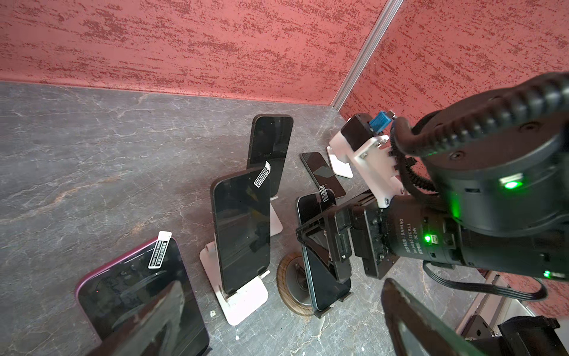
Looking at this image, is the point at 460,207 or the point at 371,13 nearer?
the point at 460,207

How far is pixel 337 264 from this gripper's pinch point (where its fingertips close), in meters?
0.113

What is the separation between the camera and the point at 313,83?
764 millimetres

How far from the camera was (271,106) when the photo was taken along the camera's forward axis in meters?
0.672

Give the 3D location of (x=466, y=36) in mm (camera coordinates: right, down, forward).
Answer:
(494, -352, 535)

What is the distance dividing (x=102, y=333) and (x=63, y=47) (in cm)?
52.3

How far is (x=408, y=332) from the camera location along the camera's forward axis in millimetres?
77

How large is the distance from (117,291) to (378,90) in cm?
86.1

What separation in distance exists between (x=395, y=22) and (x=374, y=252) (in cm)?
79.8

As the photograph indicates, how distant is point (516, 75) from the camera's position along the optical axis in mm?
475

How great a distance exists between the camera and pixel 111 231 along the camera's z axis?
0.939ft

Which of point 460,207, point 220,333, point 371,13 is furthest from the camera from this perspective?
point 371,13

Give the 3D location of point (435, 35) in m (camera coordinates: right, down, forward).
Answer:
(0.452, -0.390, 0.591)

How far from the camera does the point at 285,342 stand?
279 millimetres

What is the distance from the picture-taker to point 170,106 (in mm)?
492

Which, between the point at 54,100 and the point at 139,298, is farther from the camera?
the point at 54,100

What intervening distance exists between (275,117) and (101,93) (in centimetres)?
42.4

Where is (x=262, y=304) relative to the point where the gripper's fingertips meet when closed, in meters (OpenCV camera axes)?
(-0.029, 0.123, 0.198)

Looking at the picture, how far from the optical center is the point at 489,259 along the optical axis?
5.46 inches

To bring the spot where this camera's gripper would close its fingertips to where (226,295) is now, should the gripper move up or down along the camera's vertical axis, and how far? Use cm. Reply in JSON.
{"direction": "down", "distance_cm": 8.6}

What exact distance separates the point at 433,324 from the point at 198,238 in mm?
320

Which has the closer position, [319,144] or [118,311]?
[118,311]

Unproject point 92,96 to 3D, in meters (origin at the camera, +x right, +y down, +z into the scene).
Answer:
(-0.404, -0.160, 0.426)

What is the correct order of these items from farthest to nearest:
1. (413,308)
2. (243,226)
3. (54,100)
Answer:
(54,100) → (243,226) → (413,308)

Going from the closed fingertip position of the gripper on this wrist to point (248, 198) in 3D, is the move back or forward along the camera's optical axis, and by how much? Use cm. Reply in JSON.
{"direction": "forward", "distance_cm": 13.0}

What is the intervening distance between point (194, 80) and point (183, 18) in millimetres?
137

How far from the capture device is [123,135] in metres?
0.394
